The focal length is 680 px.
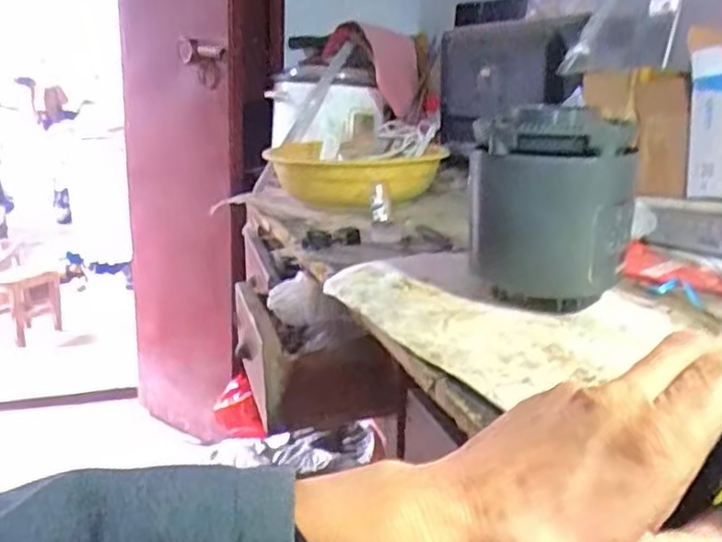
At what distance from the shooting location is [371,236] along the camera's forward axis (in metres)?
1.049

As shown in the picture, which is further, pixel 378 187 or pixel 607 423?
pixel 378 187

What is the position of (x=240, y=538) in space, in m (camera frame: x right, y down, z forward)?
(-0.041, 0.091, 0.232)

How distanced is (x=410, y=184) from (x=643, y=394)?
1.029m

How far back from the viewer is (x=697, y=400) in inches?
9.68

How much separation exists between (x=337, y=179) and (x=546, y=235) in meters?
0.569

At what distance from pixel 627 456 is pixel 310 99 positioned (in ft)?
4.411

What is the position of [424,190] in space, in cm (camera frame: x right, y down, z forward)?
(12.0, -15.3, 129.7)

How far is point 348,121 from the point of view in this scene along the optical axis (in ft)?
4.961

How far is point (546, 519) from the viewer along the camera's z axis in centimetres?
23.1

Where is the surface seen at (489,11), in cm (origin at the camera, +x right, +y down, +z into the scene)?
(30.7, -62.0, 163.7)

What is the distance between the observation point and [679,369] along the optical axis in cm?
26.5

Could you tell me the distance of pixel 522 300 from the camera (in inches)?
29.37

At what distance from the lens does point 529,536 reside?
0.231 meters

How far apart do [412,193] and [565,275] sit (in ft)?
1.971

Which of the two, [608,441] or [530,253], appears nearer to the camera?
[608,441]

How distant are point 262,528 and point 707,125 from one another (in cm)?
86.2

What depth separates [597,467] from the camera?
0.232m

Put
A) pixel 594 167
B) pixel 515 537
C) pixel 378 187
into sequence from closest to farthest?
pixel 515 537
pixel 594 167
pixel 378 187

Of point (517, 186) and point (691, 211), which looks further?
point (691, 211)

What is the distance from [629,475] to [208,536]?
0.144m

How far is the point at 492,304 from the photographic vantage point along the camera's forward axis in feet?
2.432

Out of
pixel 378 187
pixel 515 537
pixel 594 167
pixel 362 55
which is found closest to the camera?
pixel 515 537
